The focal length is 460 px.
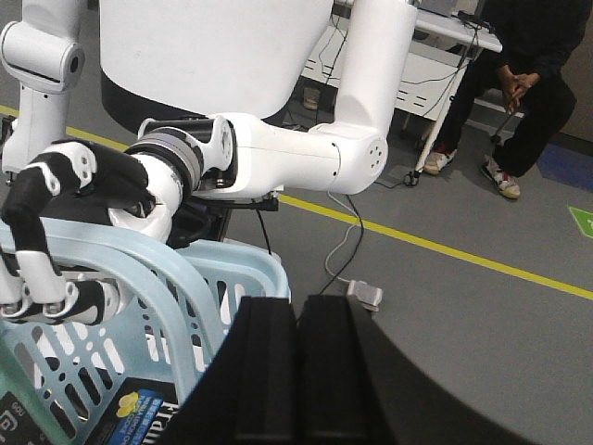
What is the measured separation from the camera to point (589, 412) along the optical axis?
148.3 centimetres

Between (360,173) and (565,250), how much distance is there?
2131mm

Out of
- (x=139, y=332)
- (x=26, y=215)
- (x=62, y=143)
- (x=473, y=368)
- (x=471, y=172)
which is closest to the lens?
(x=26, y=215)

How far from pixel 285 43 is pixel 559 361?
5.307 feet

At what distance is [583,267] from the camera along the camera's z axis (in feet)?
7.20

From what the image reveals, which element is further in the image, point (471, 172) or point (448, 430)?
point (471, 172)

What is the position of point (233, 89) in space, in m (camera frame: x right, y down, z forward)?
(-0.077, -0.149, 0.572)

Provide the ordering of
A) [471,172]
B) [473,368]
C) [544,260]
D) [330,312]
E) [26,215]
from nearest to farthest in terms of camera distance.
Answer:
[330,312] < [26,215] < [473,368] < [544,260] < [471,172]

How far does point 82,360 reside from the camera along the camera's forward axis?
39.2 centimetres

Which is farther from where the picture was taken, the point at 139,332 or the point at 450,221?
the point at 450,221

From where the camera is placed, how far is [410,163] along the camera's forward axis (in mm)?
2580

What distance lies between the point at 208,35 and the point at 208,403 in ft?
1.70

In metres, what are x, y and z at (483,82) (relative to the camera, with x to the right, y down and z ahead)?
(0.982, -0.666, 2.410)

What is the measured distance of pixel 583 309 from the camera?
192.1 centimetres

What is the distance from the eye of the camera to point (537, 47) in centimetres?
230.7

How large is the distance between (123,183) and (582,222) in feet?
9.41

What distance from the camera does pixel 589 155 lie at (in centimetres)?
354.3

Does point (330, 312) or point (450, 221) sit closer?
point (330, 312)

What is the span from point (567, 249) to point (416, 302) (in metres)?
1.10

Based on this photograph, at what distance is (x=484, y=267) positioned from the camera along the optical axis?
6.485ft

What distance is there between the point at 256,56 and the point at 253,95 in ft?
0.17

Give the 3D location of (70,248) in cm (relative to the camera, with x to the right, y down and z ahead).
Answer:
(-12.0, 2.1, 24.5)

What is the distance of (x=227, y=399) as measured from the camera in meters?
0.08
